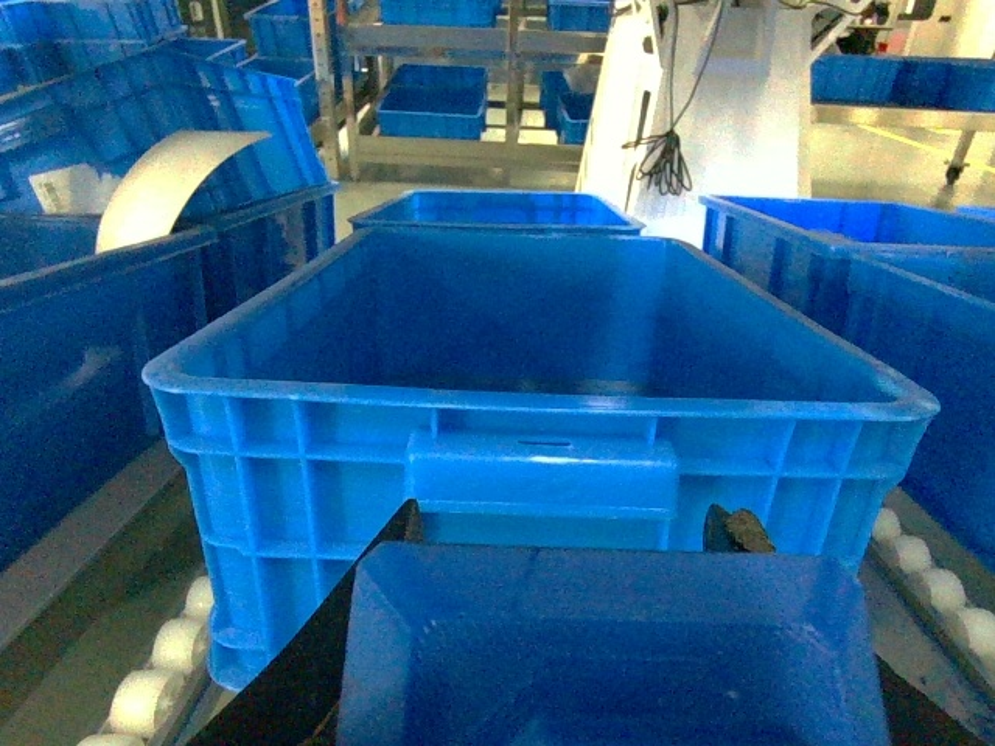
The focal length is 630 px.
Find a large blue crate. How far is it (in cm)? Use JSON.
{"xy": [551, 379], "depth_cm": 66.2}
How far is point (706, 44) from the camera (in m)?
1.20
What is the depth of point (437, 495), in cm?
23.2
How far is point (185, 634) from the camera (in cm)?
33.6
